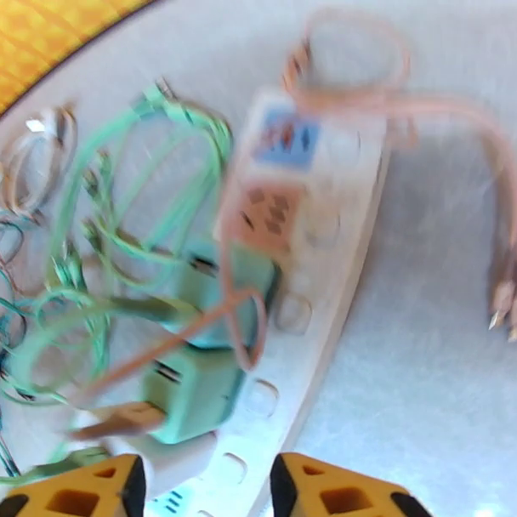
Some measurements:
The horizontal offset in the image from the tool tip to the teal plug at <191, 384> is eight millimetres to the left.
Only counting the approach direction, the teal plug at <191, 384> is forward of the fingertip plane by forty millimetres.
